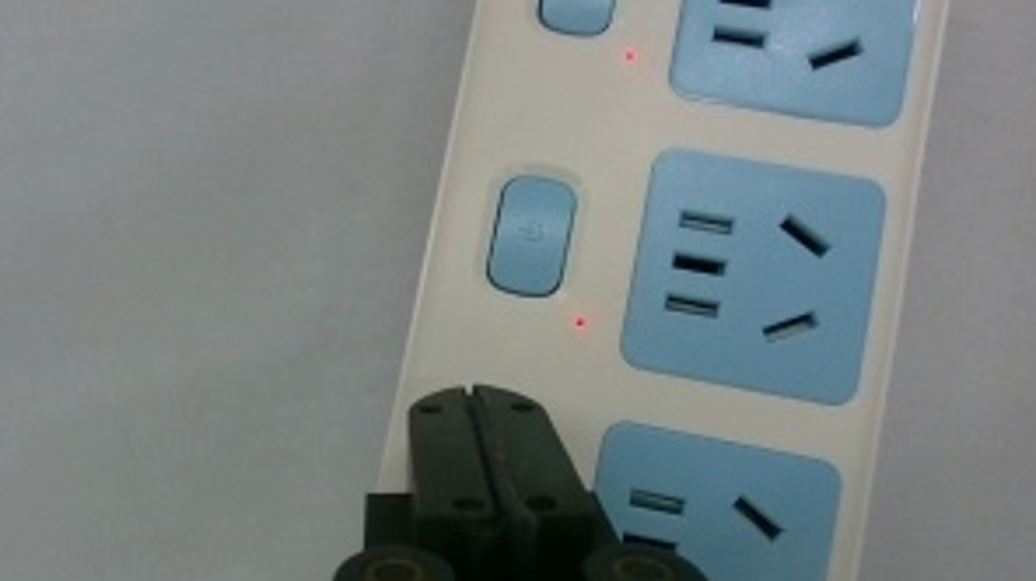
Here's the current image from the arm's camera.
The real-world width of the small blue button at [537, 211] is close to 0.01m.
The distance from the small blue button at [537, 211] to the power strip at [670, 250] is 0.02m.
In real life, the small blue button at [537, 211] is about 0.02m long.
